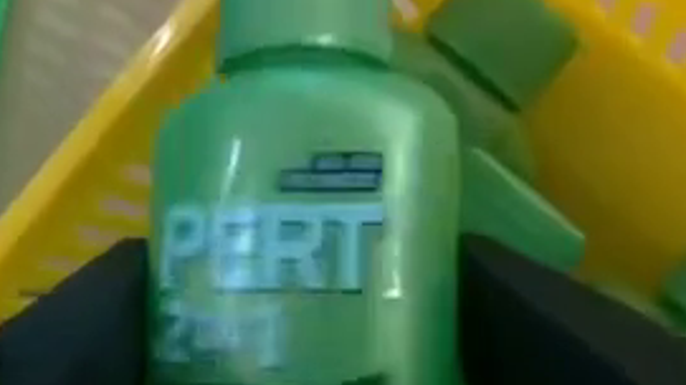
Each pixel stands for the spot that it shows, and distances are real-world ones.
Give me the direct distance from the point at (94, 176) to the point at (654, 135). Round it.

approx. 10 centimetres

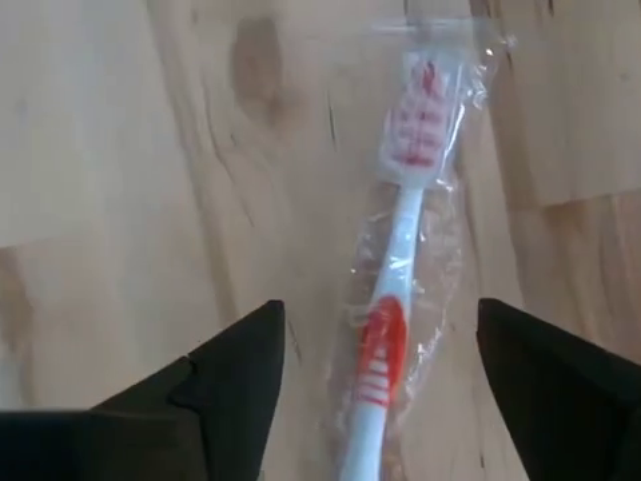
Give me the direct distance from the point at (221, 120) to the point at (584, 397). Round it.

approx. 12 centimetres

